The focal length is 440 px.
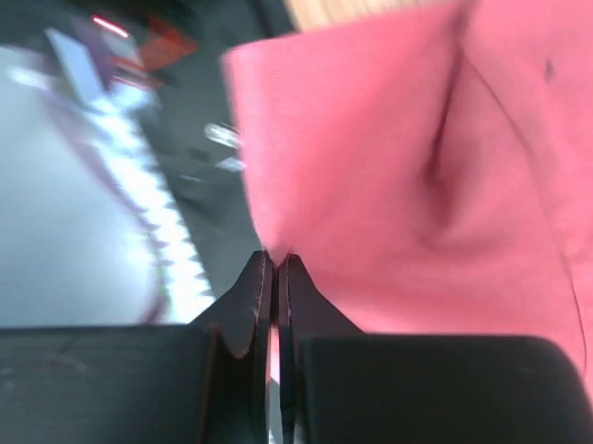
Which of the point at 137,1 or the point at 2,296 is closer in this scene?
the point at 137,1

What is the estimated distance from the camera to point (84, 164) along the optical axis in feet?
0.882

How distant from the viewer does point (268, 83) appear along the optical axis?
0.401 feet

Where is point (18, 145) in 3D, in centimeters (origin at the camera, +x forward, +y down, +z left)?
(28.8, -5.1, 18.6)

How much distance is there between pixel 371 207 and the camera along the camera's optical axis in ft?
0.520

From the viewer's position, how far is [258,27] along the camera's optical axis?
19.6cm

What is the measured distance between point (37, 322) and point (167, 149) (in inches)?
7.85

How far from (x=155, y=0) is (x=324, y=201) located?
11.4 cm

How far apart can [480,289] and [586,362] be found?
0.048 metres

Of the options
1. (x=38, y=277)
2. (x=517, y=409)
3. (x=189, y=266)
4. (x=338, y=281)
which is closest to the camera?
(x=517, y=409)

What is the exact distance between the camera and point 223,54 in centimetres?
20.6

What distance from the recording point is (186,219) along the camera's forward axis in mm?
245

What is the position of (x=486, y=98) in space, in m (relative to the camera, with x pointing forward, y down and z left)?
(0.167, -0.047, -0.072)

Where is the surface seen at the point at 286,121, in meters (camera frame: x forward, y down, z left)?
(0.126, -0.029, 0.003)

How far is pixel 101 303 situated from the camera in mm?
301

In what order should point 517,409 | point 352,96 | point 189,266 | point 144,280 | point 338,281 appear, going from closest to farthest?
point 517,409, point 352,96, point 338,281, point 189,266, point 144,280

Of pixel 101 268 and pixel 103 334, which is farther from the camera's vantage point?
pixel 101 268

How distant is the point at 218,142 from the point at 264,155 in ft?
0.331

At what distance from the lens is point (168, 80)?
22.3 cm

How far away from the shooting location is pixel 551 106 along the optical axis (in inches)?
6.30

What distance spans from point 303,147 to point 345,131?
15 mm

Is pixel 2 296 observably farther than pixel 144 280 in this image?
Yes

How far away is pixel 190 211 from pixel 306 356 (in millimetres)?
215
